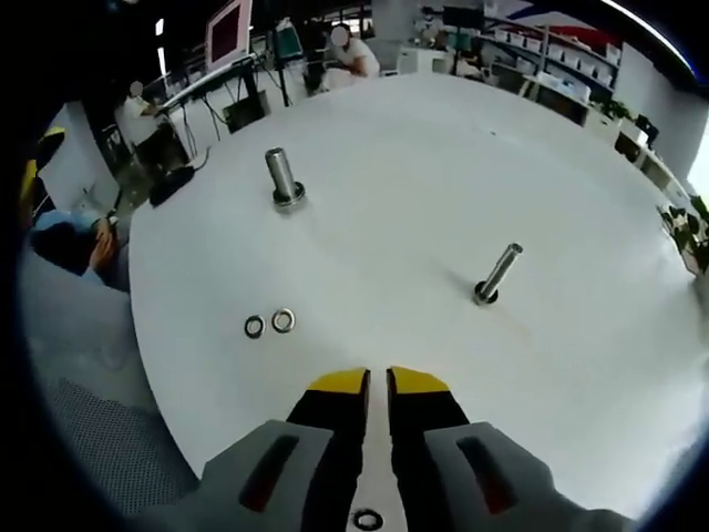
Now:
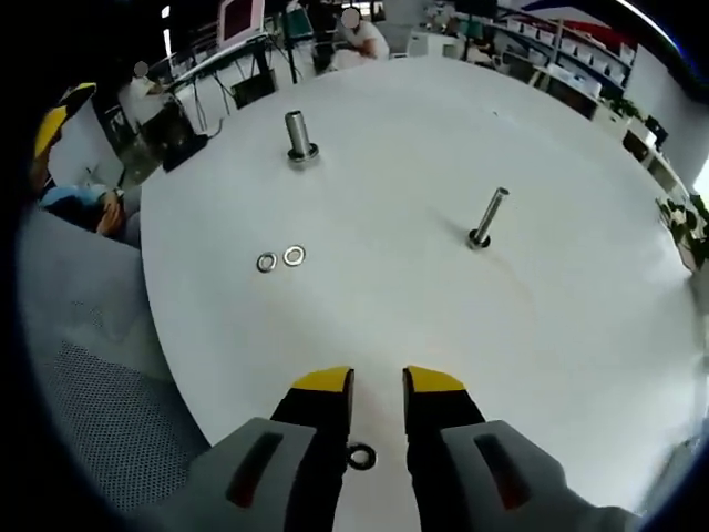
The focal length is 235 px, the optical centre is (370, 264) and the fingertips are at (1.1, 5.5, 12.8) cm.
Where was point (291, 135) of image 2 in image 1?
[274, 176]
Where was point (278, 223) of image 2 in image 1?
[265, 279]
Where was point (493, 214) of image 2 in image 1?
[504, 271]
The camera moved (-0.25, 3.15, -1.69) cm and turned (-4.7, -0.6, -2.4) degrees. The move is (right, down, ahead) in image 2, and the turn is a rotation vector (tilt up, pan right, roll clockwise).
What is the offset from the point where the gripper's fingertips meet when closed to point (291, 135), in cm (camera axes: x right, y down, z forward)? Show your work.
Match in image 1: (274, 176)
Lens distortion: too large to triangulate
Depth by eye ≈ 20.8 cm
Right of the camera ≈ -8.2 cm
Down from the camera ≈ -13.3 cm
Offset = (right, down, depth) − fingertips = (-8.2, -13.3, 20.8) − (1.1, 5.5, 12.8) = (-9.3, -18.8, 8.0) cm
Between the fingers? no
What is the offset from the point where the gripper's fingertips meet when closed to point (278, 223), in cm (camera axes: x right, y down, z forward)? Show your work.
Match in image 1: (265, 279)
Lens distortion: too large to triangulate
Depth by eye ≈ 20.3 cm
Right of the camera ≈ -8.5 cm
Down from the camera ≈ -3.8 cm
Offset = (right, down, depth) − fingertips = (-8.5, -3.8, 20.3) − (1.1, 5.5, 12.8) = (-9.6, -9.3, 7.5) cm
Between the fingers? no
